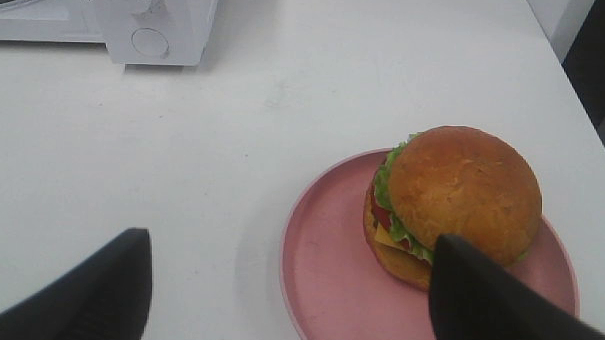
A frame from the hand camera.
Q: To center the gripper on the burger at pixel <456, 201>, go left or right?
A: Right
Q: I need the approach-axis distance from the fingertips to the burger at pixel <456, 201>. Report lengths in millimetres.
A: ~172mm
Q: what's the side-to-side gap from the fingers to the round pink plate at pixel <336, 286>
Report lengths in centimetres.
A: Right by 3.4cm
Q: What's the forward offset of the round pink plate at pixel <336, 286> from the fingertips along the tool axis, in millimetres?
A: ~203mm
